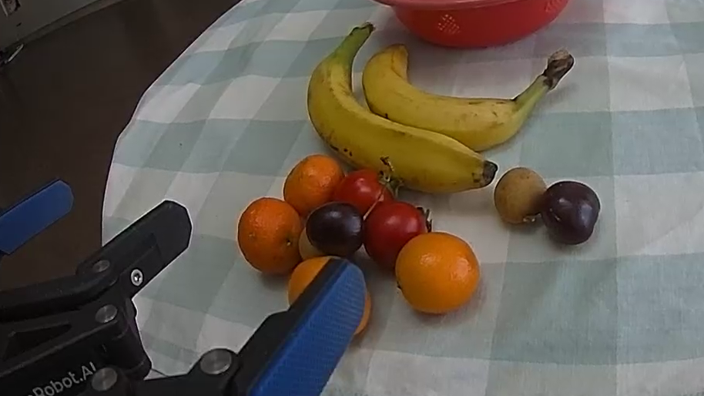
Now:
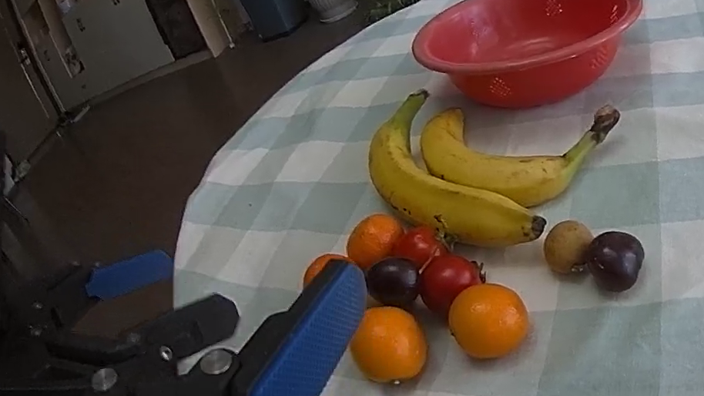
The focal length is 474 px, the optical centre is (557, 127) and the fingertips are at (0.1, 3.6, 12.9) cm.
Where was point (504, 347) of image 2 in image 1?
[453, 302]
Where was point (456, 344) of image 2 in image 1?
[402, 298]
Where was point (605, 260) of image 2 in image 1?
[561, 211]
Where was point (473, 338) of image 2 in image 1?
[422, 293]
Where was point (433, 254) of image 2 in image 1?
[377, 199]
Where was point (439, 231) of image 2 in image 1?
[384, 175]
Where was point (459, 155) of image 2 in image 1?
[404, 94]
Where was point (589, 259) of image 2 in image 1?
[543, 209]
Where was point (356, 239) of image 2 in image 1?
[293, 181]
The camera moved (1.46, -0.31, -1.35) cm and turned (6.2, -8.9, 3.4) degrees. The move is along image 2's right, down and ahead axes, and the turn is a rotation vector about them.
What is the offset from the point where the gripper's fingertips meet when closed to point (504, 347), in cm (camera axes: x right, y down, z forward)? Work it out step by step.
Same point in image 1: (453, 302)
Lens distortion: significant, but it mostly cancels in the depth
Corrected for the turn = (453, 302) rotated by (-6.2, 8.9, -3.4) degrees = (537, 363)
Shift in x = 537 − 504 = 33 px
Pixels from centre = 537 − 557 = -20 px
Depth = (focal length × move right − pixels from centre × move ahead) ÷ shift = (474 × 1.46 − (-20) × (-1.35)) ÷ 33 = (692.04 − 27) ÷ 33 = 665.04 ÷ 33 = 20.2 cm
Right of the camera ≈ -2.5 cm
Down from the camera ≈ 10.2 cm
Offset = (right, down, depth) − fingertips = (-2.5, 10.2, 20.2) − (0.1, 3.6, 12.9) = (-2.6, 6.6, 7.3) cm
Between the fingers? no
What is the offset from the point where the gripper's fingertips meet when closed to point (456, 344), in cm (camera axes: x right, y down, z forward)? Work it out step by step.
Same point in image 1: (402, 298)
Lens distortion: too large to triangulate
Depth ≈ 21.9 cm
Right of the camera ≈ -5.2 cm
Down from the camera ≈ 11.0 cm
Offset = (right, down, depth) − fingertips = (-5.2, 11.0, 21.9) − (0.1, 3.6, 12.9) = (-5.3, 7.4, 9.0) cm
Between the fingers? no
